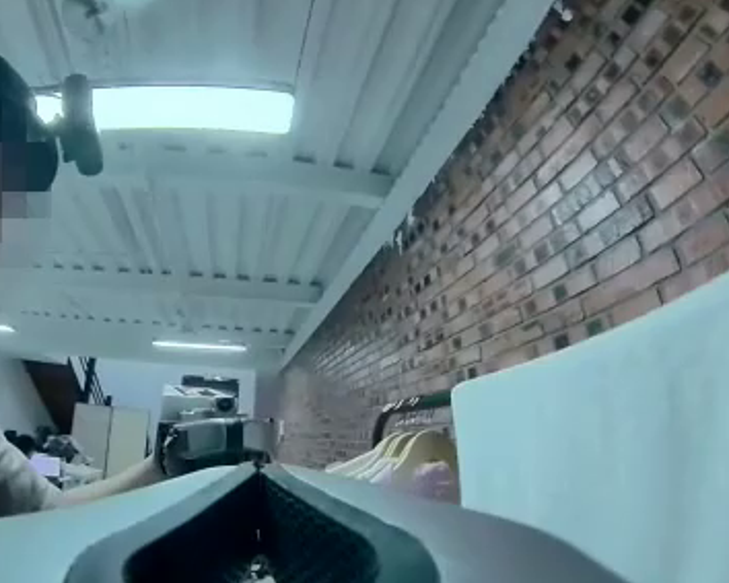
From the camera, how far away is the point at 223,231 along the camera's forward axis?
2113mm

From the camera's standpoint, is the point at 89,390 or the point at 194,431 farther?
the point at 89,390

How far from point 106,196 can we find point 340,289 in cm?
177.0

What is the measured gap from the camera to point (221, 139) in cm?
144.3

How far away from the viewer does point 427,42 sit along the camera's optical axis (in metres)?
1.216

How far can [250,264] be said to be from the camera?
2.570m

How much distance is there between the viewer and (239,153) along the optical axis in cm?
155.9

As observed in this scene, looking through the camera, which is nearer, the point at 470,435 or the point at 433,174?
the point at 470,435

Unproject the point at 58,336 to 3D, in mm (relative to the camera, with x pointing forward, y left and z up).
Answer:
(2798, 3936, -574)

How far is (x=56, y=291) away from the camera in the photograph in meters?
2.255

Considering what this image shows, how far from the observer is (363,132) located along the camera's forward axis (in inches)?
63.21

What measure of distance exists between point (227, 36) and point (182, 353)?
368.6 centimetres

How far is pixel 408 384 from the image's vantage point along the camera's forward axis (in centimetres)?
140.0

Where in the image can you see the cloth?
(643,458)

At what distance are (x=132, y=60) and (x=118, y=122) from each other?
1.398 ft

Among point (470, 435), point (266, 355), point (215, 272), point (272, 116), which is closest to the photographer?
point (470, 435)

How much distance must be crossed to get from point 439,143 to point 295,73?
689 millimetres

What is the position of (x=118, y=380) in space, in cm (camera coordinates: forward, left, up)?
(455.2, 454.8, -170.6)
